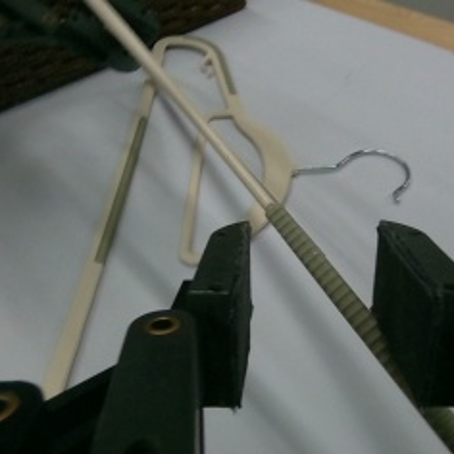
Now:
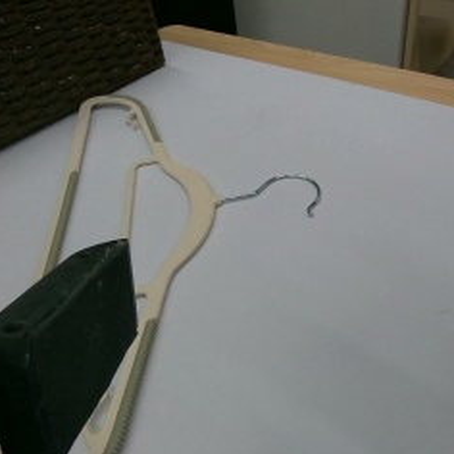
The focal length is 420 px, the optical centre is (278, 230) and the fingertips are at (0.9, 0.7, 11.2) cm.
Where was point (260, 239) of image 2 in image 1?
[338, 220]
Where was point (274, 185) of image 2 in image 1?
[358, 161]
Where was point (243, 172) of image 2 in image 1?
[323, 140]
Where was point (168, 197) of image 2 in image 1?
[241, 157]
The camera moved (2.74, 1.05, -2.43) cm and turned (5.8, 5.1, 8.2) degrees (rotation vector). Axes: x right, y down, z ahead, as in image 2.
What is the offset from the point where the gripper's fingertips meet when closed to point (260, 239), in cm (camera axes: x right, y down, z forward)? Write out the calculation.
In image 1: (338, 220)
Lens distortion: small
Without the rotation = (338, 220) rotated by (-5.8, -5.1, -8.2) degrees = (301, 257)
Disparity in x = 301 - 260 = 41 px
Pixels from centre = 301 - 278 = 23 px
Depth = (focal length · move right - pixels from centre · move ahead) / disparity = (420 · 2.74 - 23 · (-2.43)) / 41 = (1150.8 - (-55.89)) / 41 = 1206.69 / 41 = 29.4 cm
Right of the camera = (x - centre x) · depth / focal length = (260 - 278) · 29.4 / 420 = -1.3 cm
Down from the camera = (y - centre y) · depth / focal length = (239 - 230) · 29.4 / 420 = 0.6 cm
From the fingertips = (right, down, depth) - fingertips = (-1.3, 0.6, 29.4) - (0.9, 0.7, 11.2) = (-2.2, -0.1, 18.2) cm
Would the fingertips close on that exact spot? no
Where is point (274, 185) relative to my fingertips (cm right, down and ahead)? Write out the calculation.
In image 1: (358, 161)
Lens distortion: small
Without the rotation = (358, 161) rotated by (-5.8, -5.1, -8.2) degrees = (312, 197)
Disparity in x = 312 - 274 = 38 px
Pixels from centre = 312 - 278 = 34 px
Depth = (focal length · move right - pixels from centre · move ahead) / disparity = (420 · 2.74 - 34 · (-2.43)) / 38 = (1150.8 - (-82.62)) / 38 = 1233.42 / 38 = 32.5 cm
Right of the camera = (x - centre x) · depth / focal length = (274 - 278) · 32.5 / 420 = -0.3 cm
Down from the camera = (y - centre y) · depth / focal length = (185 - 230) · 32.5 / 420 = -3.5 cm
From the fingertips = (right, down, depth) - fingertips = (-0.3, -3.5, 32.5) - (0.9, 0.7, 11.2) = (-1.2, -4.2, 21.3) cm
Would the fingertips close on that exact spot? no
